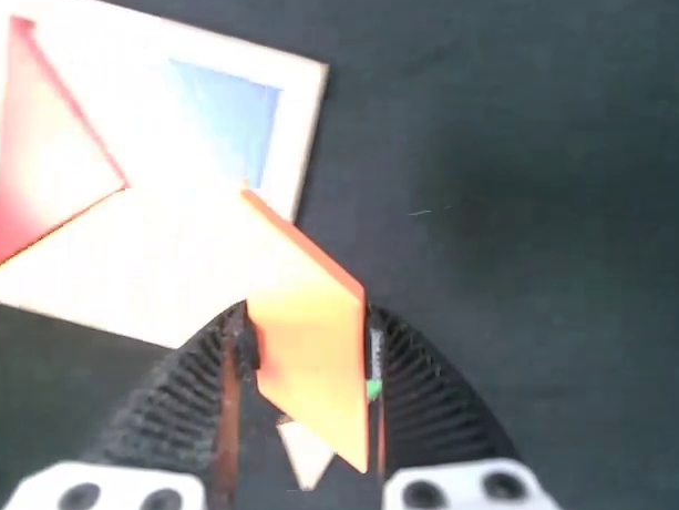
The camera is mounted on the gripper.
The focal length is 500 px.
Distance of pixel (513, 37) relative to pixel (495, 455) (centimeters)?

About 14.3cm

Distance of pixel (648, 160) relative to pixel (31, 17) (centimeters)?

About 22.3cm

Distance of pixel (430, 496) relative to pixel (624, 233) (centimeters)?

About 15.3cm

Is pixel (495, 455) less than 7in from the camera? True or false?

True

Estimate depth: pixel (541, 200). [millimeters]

About 188mm

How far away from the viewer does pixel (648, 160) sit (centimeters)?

About 18.2cm

